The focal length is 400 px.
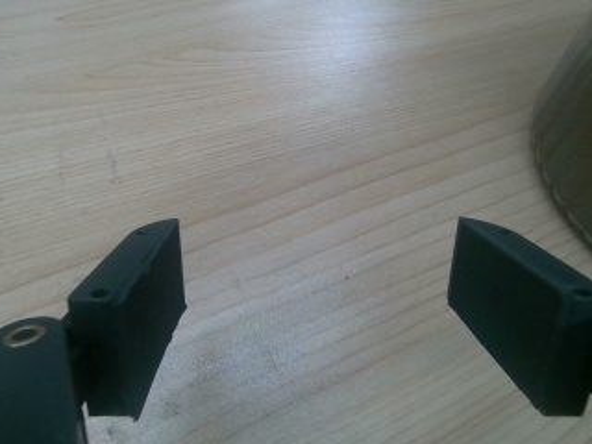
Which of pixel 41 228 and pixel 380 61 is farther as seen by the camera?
pixel 380 61

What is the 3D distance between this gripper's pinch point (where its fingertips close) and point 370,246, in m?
0.052

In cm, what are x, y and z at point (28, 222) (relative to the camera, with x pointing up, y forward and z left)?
(0.0, 14.9, 10.4)

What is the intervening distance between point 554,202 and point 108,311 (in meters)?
0.185

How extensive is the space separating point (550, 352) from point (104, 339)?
77 millimetres

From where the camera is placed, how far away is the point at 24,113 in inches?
6.99

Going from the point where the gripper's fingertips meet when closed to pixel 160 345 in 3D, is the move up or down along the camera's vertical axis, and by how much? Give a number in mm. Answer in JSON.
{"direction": "down", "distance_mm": 18}

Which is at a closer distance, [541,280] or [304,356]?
[541,280]

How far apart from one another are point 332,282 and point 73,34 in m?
0.193

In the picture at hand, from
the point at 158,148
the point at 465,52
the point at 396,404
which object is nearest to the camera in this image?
the point at 396,404

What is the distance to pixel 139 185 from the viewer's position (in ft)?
0.535

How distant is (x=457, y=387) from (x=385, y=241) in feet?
0.186

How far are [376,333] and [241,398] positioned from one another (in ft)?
0.165

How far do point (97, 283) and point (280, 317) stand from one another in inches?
3.17

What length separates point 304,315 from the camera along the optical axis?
0.142 m

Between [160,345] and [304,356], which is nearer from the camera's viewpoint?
[160,345]

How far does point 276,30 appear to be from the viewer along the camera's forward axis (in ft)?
0.742

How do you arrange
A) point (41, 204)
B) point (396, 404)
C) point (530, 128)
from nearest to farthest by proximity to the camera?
point (396, 404) < point (41, 204) < point (530, 128)

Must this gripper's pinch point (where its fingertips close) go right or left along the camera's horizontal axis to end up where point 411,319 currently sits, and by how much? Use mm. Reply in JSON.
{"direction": "right", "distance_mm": 38}

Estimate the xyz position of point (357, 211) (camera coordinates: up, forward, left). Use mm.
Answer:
(4, 167, -25)

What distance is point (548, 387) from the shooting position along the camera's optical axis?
74 mm

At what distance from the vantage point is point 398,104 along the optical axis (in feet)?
0.665

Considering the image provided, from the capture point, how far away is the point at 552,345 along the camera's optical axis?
0.072 meters

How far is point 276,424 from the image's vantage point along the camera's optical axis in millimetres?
123

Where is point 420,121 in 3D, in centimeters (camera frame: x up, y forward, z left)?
(4.9, 19.8, -6.0)

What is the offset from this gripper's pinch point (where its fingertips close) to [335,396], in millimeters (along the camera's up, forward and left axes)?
(-48, 15, -9)

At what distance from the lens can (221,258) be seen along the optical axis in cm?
15.0
